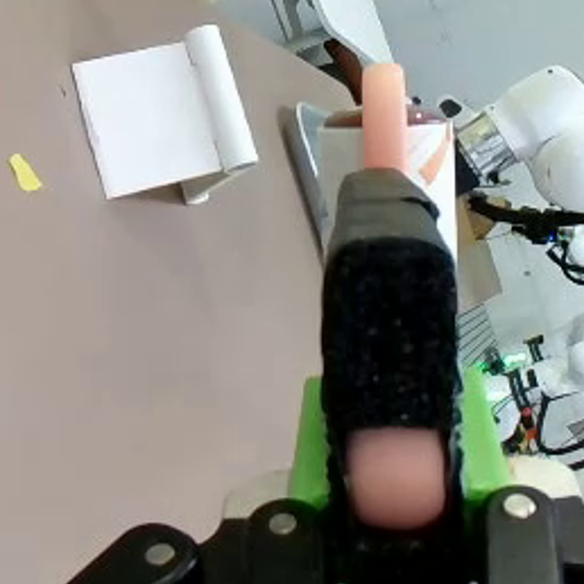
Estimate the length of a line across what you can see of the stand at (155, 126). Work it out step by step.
Actual size ≈ 11.3 cm
Endpoints: (89, 146), (241, 102)
Apparent size = √((241 − 89)² + (146 − 102)²) = 158 px
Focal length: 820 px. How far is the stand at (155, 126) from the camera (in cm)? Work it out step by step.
Distance from the camera = focal length × actual size ÷ apparent size = 820 × 11.3 ÷ 158 = 58.6 cm
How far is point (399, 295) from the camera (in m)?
0.10
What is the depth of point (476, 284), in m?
2.60
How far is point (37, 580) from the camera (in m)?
0.35
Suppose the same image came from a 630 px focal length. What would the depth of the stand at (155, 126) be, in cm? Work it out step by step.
Distance from the camera = focal length × actual size ÷ apparent size = 630 × 11.3 ÷ 158 = 45.1 cm
